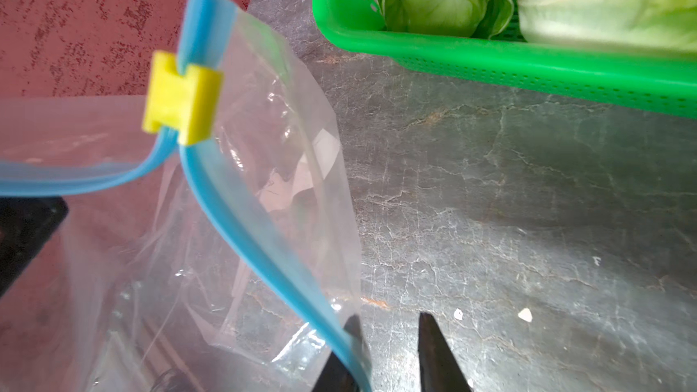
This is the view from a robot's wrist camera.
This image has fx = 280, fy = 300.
fingers-to-green basket @ (690, 87) vertical offset, gripper frame (inches; positive means down) ... -3
the green basket @ (690, 87) offset from the gripper tips along pointing direction (inches) ... 2
lateral correction for the green basket @ (690, 87) ... right
